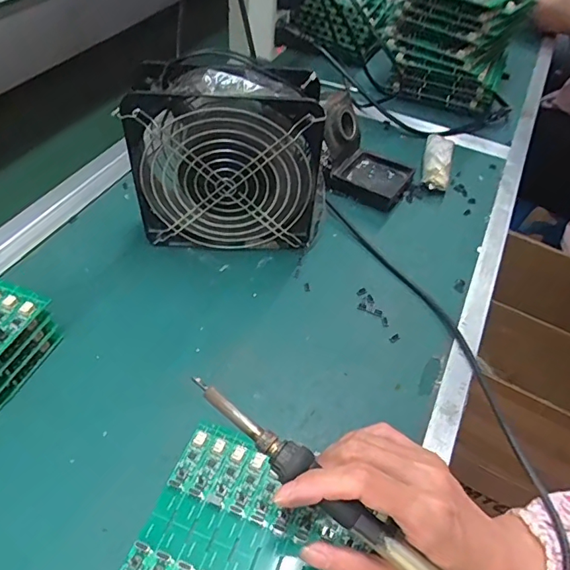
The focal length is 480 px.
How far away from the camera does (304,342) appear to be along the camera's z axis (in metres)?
0.393

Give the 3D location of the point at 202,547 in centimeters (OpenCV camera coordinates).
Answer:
(-4.9, 15.6, 28.6)

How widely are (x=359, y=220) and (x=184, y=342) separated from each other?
0.217 m

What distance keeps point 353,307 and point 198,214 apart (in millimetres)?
156

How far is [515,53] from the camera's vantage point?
0.662 metres

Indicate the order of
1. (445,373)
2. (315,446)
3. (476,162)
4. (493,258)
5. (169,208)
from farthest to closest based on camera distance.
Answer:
(476,162) → (493,258) → (169,208) → (445,373) → (315,446)

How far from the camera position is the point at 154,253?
0.437m

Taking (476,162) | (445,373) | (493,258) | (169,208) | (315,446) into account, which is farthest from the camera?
(476,162)

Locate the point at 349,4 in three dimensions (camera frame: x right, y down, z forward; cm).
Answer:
(8.5, -36.8, 63.4)

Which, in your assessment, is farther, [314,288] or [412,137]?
[412,137]

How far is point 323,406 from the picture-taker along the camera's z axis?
35.3cm

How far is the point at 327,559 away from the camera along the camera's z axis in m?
0.258

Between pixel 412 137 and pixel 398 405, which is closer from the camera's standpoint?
pixel 398 405

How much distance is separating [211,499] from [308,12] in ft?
2.126

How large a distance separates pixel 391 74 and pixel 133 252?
416 mm

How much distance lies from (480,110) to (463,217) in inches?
7.78

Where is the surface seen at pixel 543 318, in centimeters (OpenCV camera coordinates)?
(55.6, 7.2, 103.8)

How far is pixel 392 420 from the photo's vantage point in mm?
353

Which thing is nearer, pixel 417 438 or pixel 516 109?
pixel 417 438

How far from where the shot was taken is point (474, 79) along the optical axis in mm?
584

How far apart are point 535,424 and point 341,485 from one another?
1.937 ft

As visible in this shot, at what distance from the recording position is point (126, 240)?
449mm

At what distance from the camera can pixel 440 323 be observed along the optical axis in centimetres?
40.5
